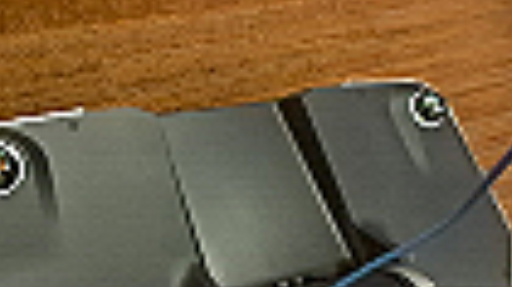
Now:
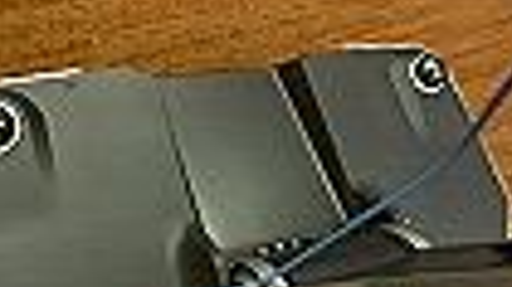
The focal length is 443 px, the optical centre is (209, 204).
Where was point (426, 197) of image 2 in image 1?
[430, 232]
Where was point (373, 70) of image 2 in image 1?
[373, 104]
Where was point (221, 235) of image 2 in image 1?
[225, 275]
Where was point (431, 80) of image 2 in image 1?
[431, 114]
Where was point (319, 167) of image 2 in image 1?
[319, 199]
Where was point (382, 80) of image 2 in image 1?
[382, 114]
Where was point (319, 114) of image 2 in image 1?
[319, 147]
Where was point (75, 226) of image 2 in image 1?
[78, 268]
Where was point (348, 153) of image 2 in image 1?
[349, 186]
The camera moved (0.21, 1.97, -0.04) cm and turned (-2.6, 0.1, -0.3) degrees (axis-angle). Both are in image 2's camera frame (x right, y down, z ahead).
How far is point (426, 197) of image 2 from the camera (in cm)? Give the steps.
In image 1: (430, 232)
Lens distortion: small
With the camera's turn undone = (430, 232) rotated by (2.6, -0.1, 0.3) degrees = (429, 213)
Parallax in y = 213 - 197 = 16 px
Pixels from centre = 213 - 204 = 9 px
Depth = (focal length × move down - pixels from centre × move ahead) / parallax = (443 × 1.97 - 9 × (-0.04)) / 16 = (872.71 - (-0.36)) / 16 = 873.07 / 16 = 54.6 cm
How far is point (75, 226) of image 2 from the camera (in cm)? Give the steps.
In image 1: (78, 268)
Lens distortion: small
With the camera's turn undone = (78, 268) rotated by (2.6, -0.1, 0.3) degrees = (78, 247)
Parallax in y = 247 - 226 = 21 px
Pixels from centre = 247 - 204 = 43 px
Depth = (focal length × move down - pixels from centre × move ahead) / parallax = (443 × 1.97 - 43 × (-0.04)) / 21 = (872.71 - (-1.72)) / 21 = 874.43 / 21 = 41.6 cm
